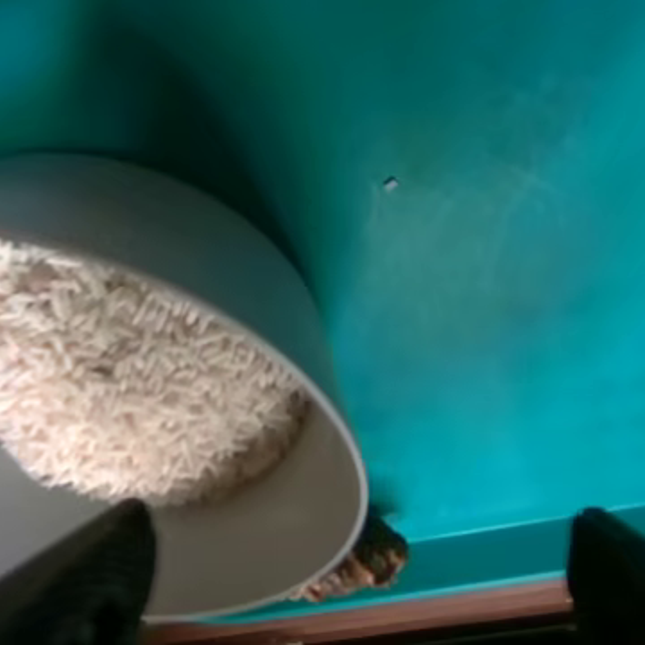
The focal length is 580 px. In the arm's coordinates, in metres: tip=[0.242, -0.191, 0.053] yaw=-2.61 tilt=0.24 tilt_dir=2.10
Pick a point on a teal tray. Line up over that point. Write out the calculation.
Teal tray: at (602, 287)
Where the gripper would land: (361, 301)
Gap right in the image ≈ 0.058 m
Gap up in the image ≈ 0.004 m
Image right, in the arm's axes = (cos(yaw), sin(yaw)) = (cos(-2.61), sin(-2.61)) = (-0.862, -0.507)
Image up, in the arm's axes = (-sin(yaw), cos(yaw)) = (0.507, -0.862)
Move = gap right * image right + gap up * image up = 0.058 * (-0.862, -0.507) + 0.004 * (0.507, -0.862) = (-0.048, -0.033) m
Target = tip + move = (0.242, -0.191) + (-0.048, -0.033) = (0.194, -0.224) m
Distance to move = sqrt((-0.048)^2 + (-0.033)^2) = 0.058 m
Lined up before the move (within 0.02 m)? 0.058 >= 0.02, so no
